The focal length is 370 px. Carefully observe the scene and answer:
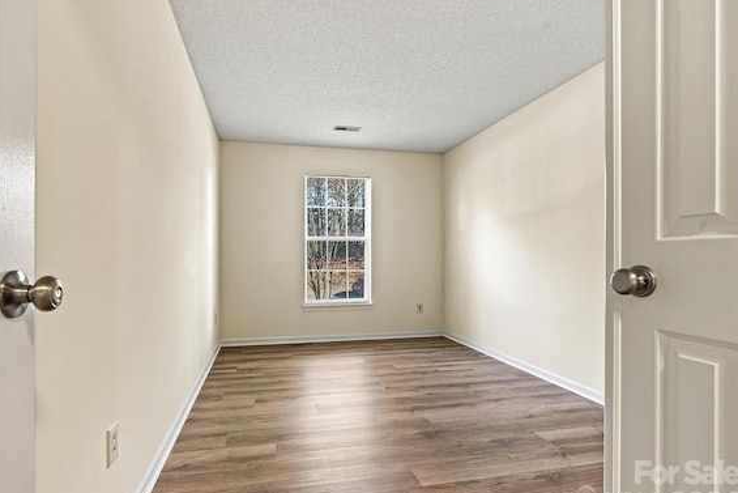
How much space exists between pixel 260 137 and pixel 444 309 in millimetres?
3215

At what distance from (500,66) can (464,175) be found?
1.84 m

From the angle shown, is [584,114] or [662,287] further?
[584,114]

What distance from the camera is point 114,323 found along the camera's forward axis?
1255 millimetres

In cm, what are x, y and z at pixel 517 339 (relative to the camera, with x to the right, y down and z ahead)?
(143, 91, 364)

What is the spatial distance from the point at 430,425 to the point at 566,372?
4.72 ft

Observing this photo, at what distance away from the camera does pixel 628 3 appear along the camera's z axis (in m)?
0.83

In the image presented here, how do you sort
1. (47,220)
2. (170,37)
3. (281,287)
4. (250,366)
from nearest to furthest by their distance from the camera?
(47,220)
(170,37)
(250,366)
(281,287)

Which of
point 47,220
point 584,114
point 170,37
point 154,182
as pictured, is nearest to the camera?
point 47,220

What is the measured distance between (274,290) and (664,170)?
13.9 feet

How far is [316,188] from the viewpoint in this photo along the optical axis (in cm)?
479

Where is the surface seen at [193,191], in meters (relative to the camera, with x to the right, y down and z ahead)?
(-1.32, -0.41, 2.74)

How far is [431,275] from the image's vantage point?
5.08 metres

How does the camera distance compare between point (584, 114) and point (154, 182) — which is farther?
point (584, 114)

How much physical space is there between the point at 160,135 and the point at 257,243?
2744 mm

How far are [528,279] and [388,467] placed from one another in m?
2.33

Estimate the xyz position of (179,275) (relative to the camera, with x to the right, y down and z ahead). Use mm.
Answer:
(-1172, 179, 2227)

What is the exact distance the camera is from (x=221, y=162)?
439cm

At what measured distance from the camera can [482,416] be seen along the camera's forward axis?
8.20ft

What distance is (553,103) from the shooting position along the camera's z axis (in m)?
3.26

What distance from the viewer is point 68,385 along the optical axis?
3.16 feet

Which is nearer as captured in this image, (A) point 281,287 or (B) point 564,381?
(B) point 564,381

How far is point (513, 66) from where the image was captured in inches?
114
